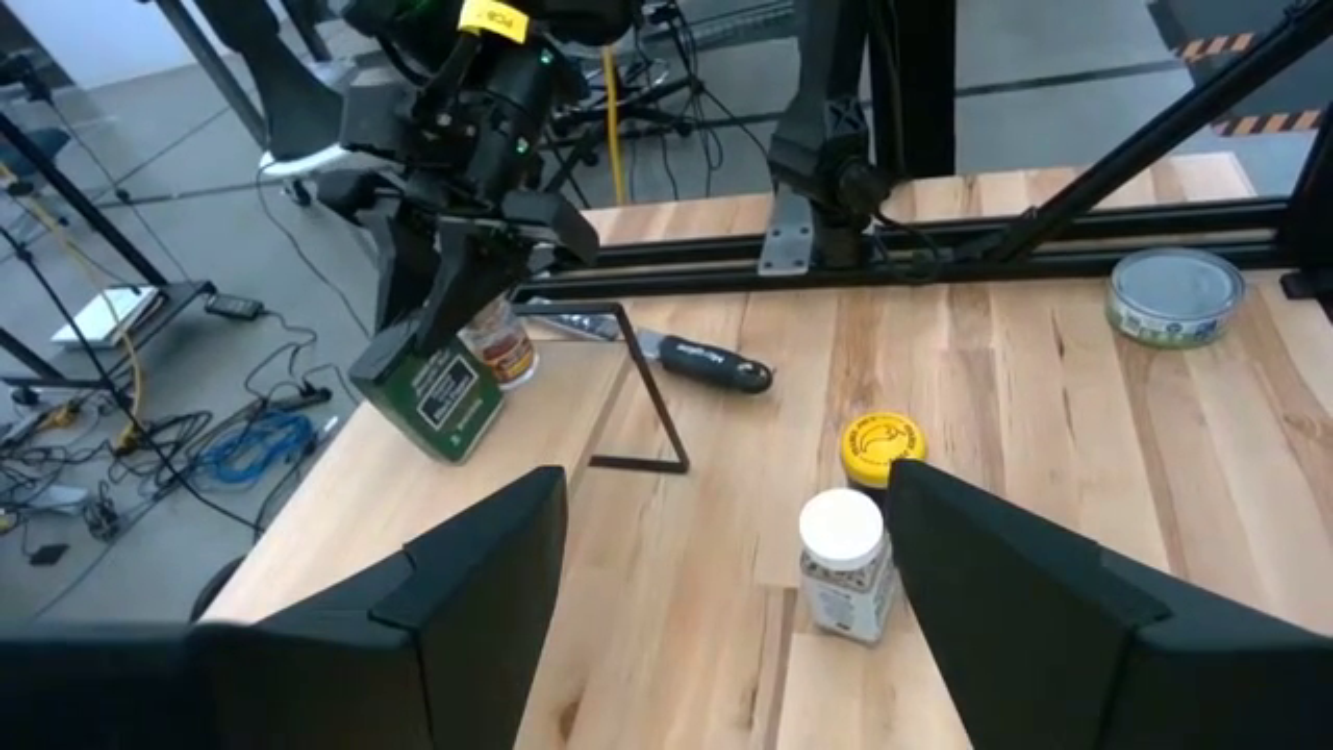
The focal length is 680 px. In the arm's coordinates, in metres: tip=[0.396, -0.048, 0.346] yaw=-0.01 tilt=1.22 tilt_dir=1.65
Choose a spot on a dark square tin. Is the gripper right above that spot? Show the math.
Dark square tin: pixel (436, 396)
Spot straight below the gripper: below the picture
Error right in the picture ~ -0.193 m
Error up in the picture ~ 0.232 m
Picture right, in the arm's axes = (cos(yaw), sin(yaw)) = (cos(-0.01), sin(-0.01)) = (1.000, -0.010)
Picture up, in the arm's axes = (-sin(yaw), cos(yaw)) = (0.010, 1.000)
Move = error right * picture right + error up * picture up = -0.193 * (1.000, -0.010) + 0.232 * (0.010, 1.000) = (-0.191, 0.234) m
New position = tip + move = (0.396, -0.048) + (-0.191, 0.234) = (0.205, 0.186) m
Length of the move = sqrt((-0.191)**2 + 0.234**2) = 0.302 m
Lined up (within 0.02 m)? 0.302 >= 0.02, so no
